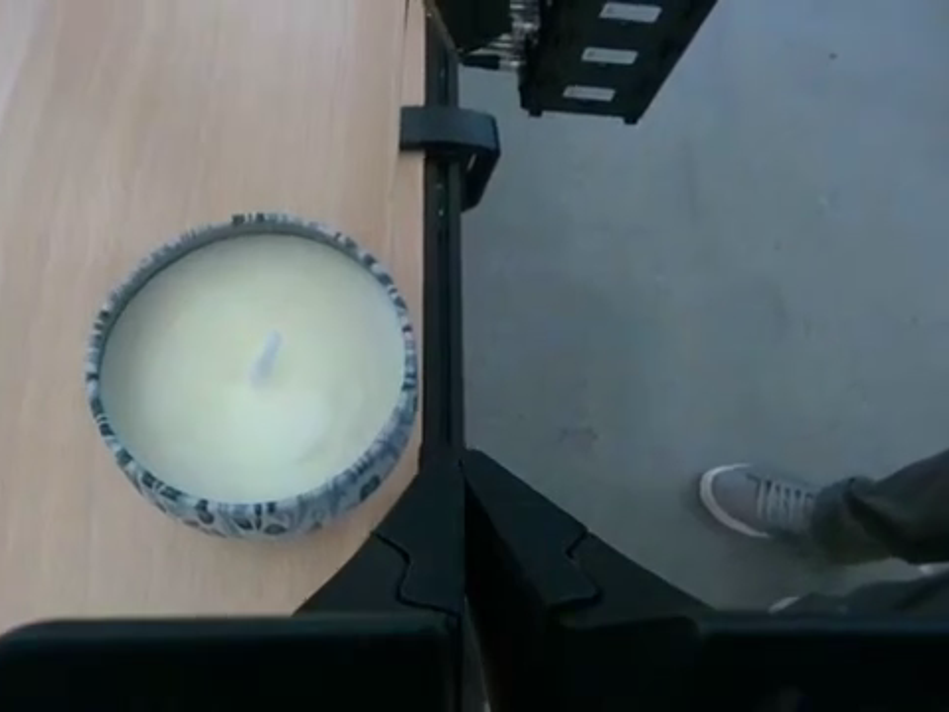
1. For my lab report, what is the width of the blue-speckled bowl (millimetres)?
~64 millimetres
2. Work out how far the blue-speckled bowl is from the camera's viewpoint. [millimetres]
~119 millimetres
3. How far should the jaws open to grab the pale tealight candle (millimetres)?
~63 millimetres
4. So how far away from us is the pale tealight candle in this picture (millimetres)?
~131 millimetres
